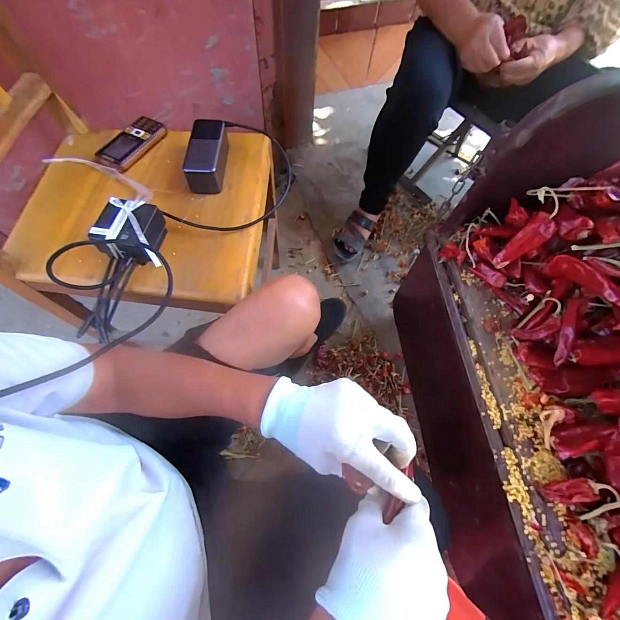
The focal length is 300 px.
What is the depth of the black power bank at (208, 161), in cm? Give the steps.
Edges: (212, 119), (200, 194)
Physical span ≈ 13.2 cm
Span in pixels = √((212 − 200)² + (194 − 119)²) = 76 px
Distance from the camera = focal length × physical span / span in pixels = 300 × 13.2 / 76 = 52.1 cm
